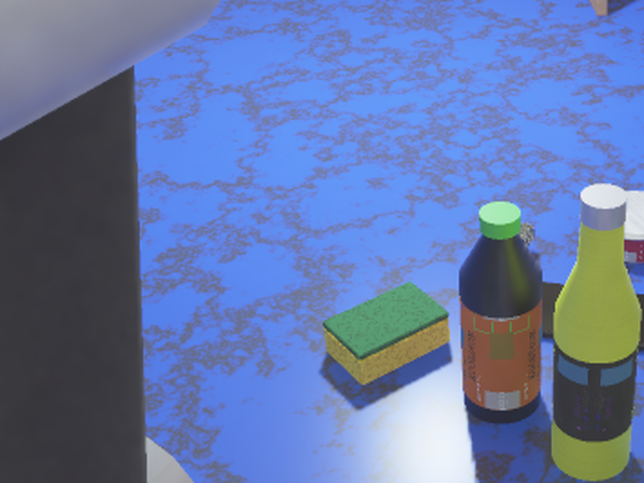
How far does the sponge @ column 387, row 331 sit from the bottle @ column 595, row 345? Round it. ~23 centimeters
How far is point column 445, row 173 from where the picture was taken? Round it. ~116 centimeters
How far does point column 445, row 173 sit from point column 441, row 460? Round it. ~43 centimeters
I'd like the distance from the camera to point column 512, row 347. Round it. ~79 centimeters
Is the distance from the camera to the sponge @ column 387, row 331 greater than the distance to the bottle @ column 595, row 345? yes
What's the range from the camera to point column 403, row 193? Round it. ~114 centimeters
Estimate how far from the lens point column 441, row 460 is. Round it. ~81 centimeters
